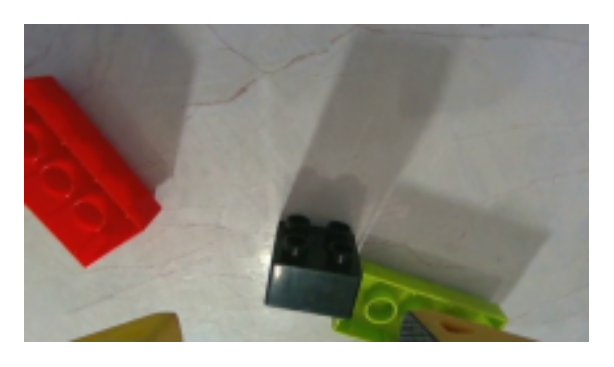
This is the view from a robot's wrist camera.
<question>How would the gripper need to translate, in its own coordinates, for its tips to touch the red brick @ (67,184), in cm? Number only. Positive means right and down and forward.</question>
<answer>-8, -1, 5</answer>
